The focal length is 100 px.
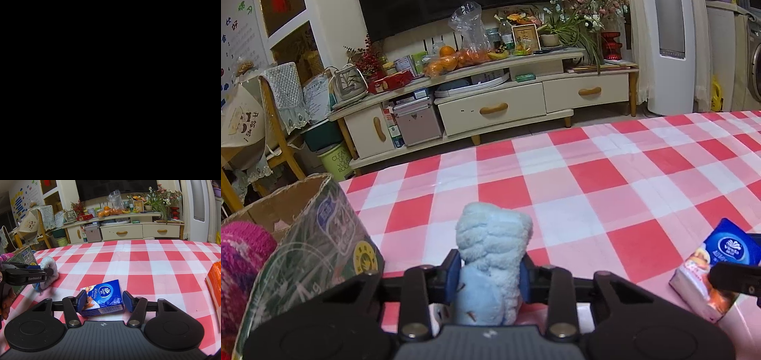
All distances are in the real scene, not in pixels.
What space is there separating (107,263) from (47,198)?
1.983 meters

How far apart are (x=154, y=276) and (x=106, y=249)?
0.192 meters

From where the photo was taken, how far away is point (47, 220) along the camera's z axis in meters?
1.307

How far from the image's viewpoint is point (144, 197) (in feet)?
3.591

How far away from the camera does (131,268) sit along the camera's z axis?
0.235 m

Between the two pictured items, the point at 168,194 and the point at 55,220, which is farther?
the point at 55,220

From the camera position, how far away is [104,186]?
3.589 ft

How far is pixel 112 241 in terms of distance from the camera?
0.392 m

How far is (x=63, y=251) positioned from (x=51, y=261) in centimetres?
21.5

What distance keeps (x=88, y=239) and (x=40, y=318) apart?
4.544 feet

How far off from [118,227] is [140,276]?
3.605 ft

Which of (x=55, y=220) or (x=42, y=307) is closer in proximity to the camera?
(x=42, y=307)

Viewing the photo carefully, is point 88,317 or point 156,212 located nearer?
point 88,317

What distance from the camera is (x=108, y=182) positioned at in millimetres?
1045

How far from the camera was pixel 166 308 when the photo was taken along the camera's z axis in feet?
0.241

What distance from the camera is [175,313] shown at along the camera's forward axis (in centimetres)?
5.5

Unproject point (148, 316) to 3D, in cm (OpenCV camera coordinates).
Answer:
(5.8, 6.4, 11.8)

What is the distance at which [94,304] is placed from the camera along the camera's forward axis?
0.123 metres

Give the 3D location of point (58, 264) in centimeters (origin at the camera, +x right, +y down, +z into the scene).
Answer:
(-16.2, -1.5, 32.9)

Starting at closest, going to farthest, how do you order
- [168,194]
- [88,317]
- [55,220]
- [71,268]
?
[88,317], [71,268], [168,194], [55,220]

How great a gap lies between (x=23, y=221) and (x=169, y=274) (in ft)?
5.610

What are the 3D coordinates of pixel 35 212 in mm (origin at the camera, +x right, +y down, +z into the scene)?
(-1023, -816, 1086)

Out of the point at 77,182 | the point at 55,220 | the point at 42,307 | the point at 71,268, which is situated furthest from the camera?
the point at 55,220
